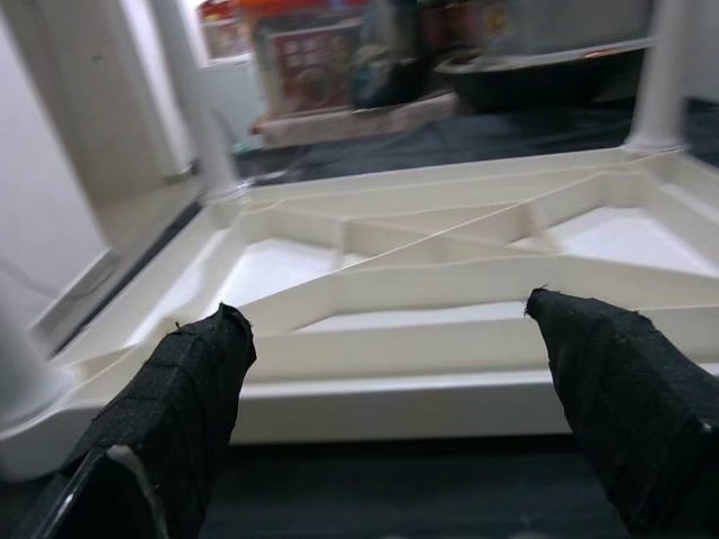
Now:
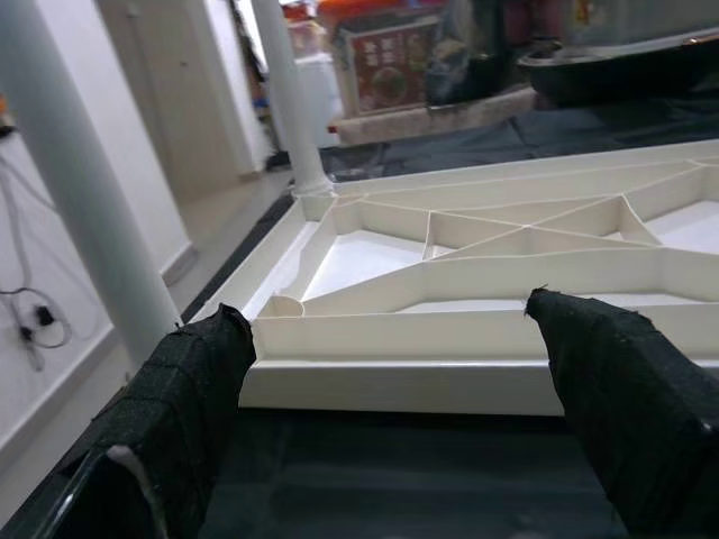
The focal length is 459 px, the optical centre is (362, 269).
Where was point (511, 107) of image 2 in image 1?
[433, 112]
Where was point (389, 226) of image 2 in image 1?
[303, 234]
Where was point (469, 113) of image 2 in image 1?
[392, 118]
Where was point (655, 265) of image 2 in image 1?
[556, 272]
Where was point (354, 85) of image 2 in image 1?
[277, 86]
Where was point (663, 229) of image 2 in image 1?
[565, 236]
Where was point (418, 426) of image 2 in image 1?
[320, 451]
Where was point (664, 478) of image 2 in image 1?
on the gripper
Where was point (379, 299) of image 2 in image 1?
[284, 314]
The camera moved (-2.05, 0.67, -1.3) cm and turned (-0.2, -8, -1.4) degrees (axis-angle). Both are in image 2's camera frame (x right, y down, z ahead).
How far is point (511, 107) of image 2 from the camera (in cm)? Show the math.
In image 1: (433, 112)
Lens distortion: small
With the camera's turn undone = (433, 112) rotated by (0.2, 8, 1.4) degrees = (505, 108)
Disparity in x = 505 − 511 = -6 px, too small to triangulate
Estimated depth ≈ 103.9 cm
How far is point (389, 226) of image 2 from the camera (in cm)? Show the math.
In image 1: (303, 234)
Lens distortion: small
With the camera's turn undone = (303, 234) rotated by (0.2, 8, 1.4) degrees = (368, 232)
Disparity in x = 368 − 389 = -21 px
Pixels from centre = 368 − 362 = 6 px
Depth = (focal length × move right − pixels from centre × move ahead) / disparity = (459 × (-2.05) − 6 × (-1.3)) / (-21) = (-940.95 − (-7.8)) / (-21) = -933.15 / (-21) = 44.4 cm
